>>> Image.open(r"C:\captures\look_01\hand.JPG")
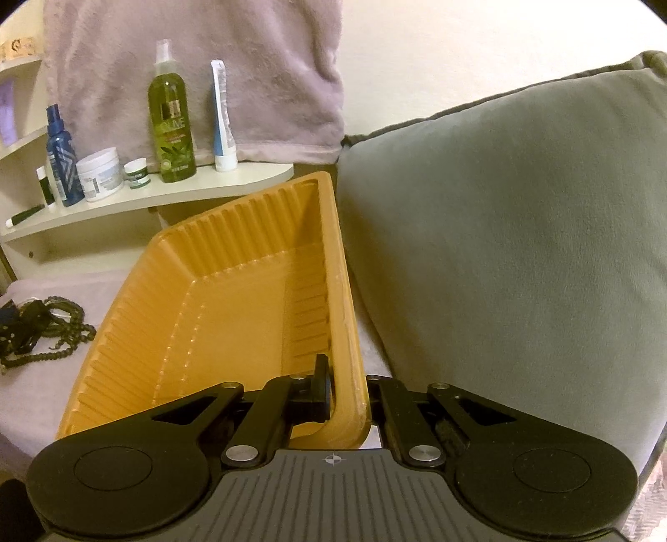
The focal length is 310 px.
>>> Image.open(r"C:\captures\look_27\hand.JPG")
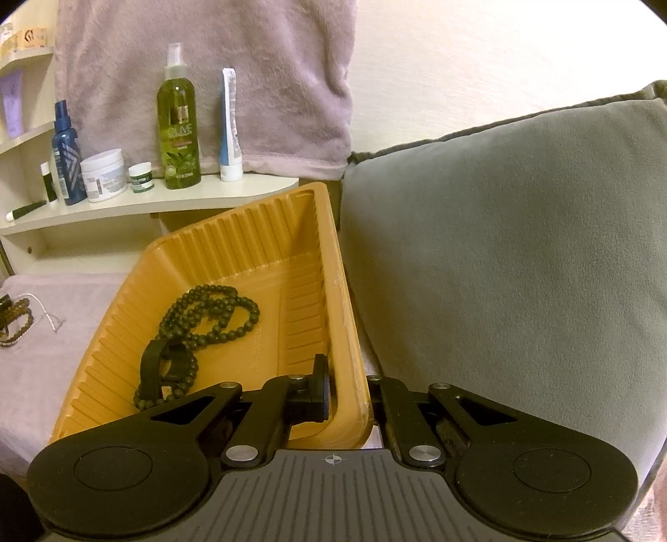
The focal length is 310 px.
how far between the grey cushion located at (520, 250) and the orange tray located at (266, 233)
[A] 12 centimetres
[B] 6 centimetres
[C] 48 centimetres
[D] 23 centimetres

D

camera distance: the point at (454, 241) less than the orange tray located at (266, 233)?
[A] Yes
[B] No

A

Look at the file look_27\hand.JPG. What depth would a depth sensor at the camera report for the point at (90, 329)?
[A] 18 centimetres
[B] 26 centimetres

B

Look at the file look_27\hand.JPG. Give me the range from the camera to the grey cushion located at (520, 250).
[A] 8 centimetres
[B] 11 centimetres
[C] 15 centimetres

C

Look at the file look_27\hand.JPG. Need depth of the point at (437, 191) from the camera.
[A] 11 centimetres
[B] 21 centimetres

B

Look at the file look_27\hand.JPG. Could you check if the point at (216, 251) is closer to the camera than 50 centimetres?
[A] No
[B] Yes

B

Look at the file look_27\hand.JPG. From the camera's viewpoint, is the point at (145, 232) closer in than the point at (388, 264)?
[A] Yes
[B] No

B

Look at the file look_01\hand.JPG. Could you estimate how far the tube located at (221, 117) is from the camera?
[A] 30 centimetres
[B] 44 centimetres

A

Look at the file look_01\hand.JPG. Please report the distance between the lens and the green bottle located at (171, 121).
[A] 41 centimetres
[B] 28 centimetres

B

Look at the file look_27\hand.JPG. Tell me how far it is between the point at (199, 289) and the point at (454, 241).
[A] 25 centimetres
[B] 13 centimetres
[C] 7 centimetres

A

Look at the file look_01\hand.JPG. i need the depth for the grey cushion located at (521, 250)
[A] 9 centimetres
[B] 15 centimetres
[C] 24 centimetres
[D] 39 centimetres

B

